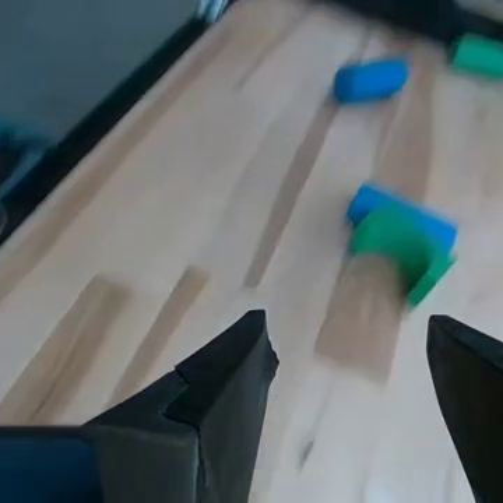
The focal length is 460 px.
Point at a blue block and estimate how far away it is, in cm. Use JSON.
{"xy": [372, 81], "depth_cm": 39.2}
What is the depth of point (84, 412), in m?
0.213
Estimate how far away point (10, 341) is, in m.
0.224
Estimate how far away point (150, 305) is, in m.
0.252
